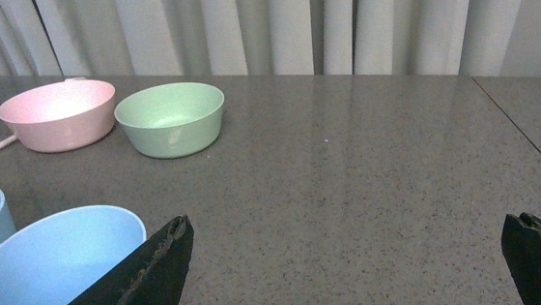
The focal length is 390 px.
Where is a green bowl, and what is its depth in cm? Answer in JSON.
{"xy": [173, 128], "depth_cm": 38.2}
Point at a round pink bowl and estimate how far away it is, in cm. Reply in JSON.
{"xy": [85, 101], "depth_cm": 48.8}
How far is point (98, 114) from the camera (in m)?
0.428
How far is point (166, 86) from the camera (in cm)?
47.6
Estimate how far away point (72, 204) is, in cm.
35.0
